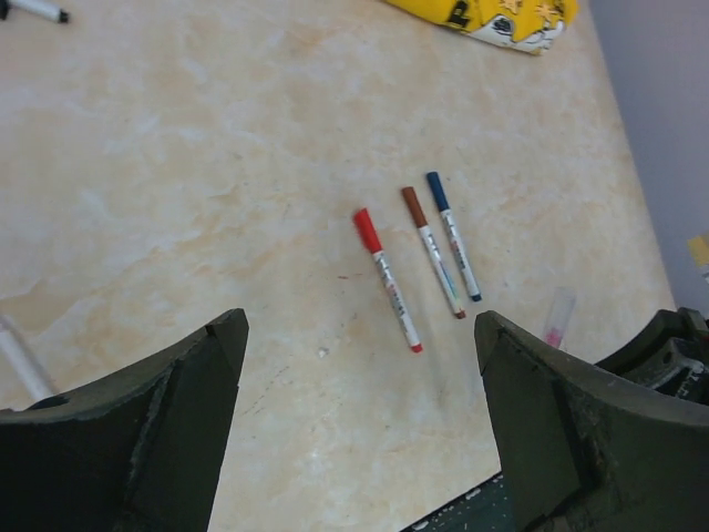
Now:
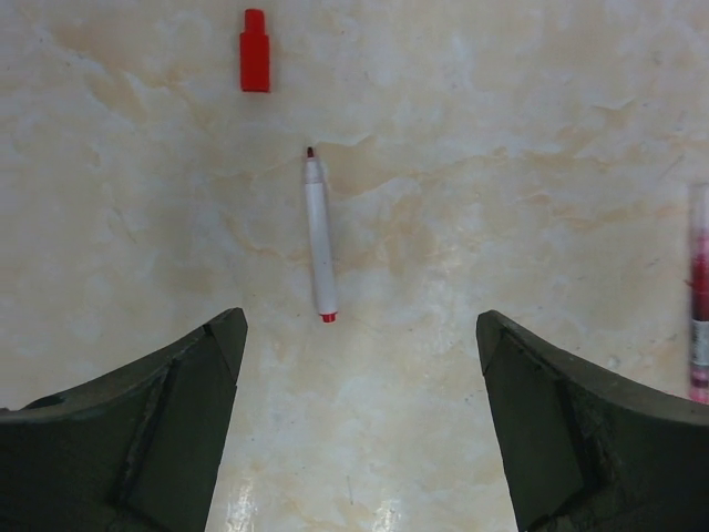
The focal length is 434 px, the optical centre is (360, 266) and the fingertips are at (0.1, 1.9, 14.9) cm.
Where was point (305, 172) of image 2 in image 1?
out of view
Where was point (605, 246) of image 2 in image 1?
[270, 279]
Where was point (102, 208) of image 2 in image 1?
out of view
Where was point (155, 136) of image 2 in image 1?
out of view
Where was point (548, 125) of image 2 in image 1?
[183, 220]
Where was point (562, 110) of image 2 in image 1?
[188, 208]
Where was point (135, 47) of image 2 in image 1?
out of view
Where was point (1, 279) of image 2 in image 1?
out of view
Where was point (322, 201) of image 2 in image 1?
[16, 343]
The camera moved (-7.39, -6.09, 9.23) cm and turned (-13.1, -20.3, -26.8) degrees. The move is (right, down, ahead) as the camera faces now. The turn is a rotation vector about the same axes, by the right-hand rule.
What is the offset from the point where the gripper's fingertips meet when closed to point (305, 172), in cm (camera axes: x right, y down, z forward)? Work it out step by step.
Match in image 1: out of view, so can't triangulate
Estimated depth ≈ 21.3 cm
Right of the camera = (x - centre x) · depth / focal length = (305 - 360) · 21.3 / 434 = -2.7 cm
Down from the camera = (y - centre y) · depth / focal length = (172 - 266) · 21.3 / 434 = -4.6 cm
From the fingertips = (right, down, depth) - fingertips = (-2.7, -4.6, 21.3) - (0.1, 1.9, 14.9) = (-2.8, -6.5, 6.4) cm
Between the fingers? no
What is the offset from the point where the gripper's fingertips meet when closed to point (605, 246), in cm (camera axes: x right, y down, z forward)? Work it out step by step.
Match in image 1: (270, 279)
Lens distortion: small
Without the rotation = (270, 279) rotated by (13.1, 20.3, 26.8) degrees = (448, 175)
Disparity in x = 448 - 605 = -157 px
Pixels from centre = 448 - 360 = 88 px
Depth = (focal length · move right - pixels from centre · move ahead) / disparity = (434 · (-7.39) - 88 · 9.23) / (-157) = (-3207.26 - 812.24) / (-157) = -4019.5 / (-157) = 25.6 cm
Right of the camera = (x - centre x) · depth / focal length = (605 - 360) · 25.6 / 434 = 14.5 cm
Down from the camera = (y - centre y) · depth / focal length = (246 - 266) · 25.6 / 434 = -1.2 cm
From the fingertips = (right, down, depth) - fingertips = (14.5, -1.2, 25.6) - (0.1, 1.9, 14.9) = (14.4, -3.1, 10.7) cm
Between the fingers? no
